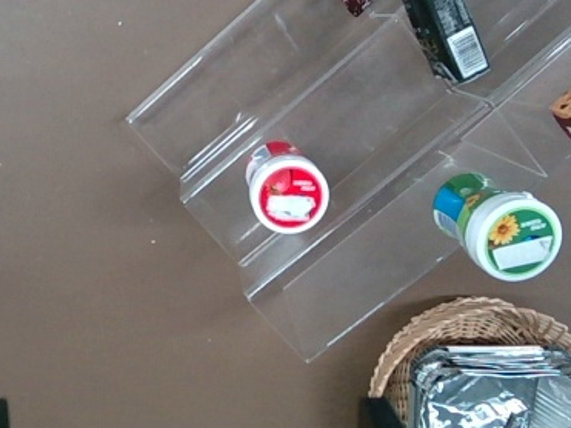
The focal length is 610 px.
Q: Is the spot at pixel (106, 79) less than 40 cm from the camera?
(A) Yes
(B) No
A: B
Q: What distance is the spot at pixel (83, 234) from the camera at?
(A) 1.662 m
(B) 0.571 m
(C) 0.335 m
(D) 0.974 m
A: B
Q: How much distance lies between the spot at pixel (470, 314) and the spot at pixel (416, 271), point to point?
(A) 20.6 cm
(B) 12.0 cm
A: B
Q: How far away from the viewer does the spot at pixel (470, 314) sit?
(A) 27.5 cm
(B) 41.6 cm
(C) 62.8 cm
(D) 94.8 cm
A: C
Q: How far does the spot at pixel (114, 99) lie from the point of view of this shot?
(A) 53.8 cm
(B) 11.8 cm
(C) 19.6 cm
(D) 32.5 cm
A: A
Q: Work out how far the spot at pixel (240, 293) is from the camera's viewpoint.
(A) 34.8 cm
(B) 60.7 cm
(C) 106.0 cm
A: B
